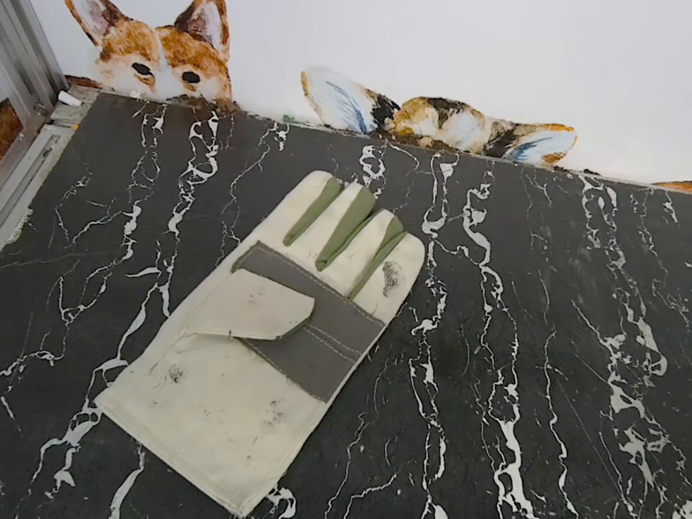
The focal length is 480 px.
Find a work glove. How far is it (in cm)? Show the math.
Pixel: (225, 395)
Opposite edges: (167, 463), (388, 212)
Size in the image = sqrt((388 - 167)^2 + (463 - 212)^2) = 334 px
Real size ≈ 24.0 cm
Distance = focal length * real size / size in the image = 480 * 24.0 / 334 = 34.5 cm
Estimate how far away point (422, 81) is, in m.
0.47
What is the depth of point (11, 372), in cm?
31.2
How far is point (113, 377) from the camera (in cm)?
32.1
